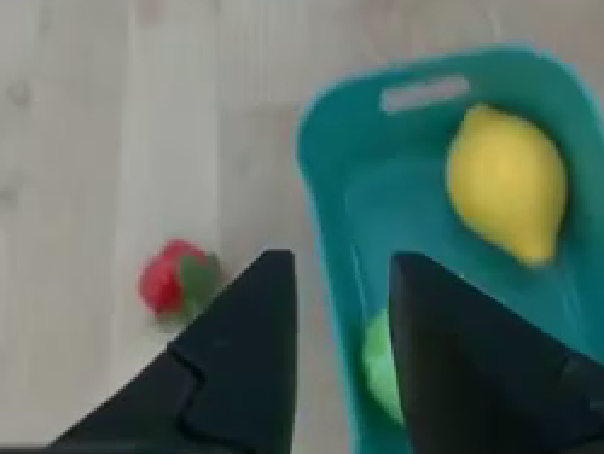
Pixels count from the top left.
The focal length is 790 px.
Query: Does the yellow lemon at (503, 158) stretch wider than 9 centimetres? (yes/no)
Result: No.
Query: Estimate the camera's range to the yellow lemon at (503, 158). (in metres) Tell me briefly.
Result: From the viewpoint of this photo, the yellow lemon at (503, 158) is 0.280 metres away.
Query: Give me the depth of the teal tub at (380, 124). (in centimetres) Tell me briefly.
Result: Measured from the camera, the teal tub at (380, 124) is 30.6 centimetres away.
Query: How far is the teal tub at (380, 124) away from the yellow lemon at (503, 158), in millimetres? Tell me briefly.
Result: Straight-line distance, the teal tub at (380, 124) to the yellow lemon at (503, 158): 50 millimetres.
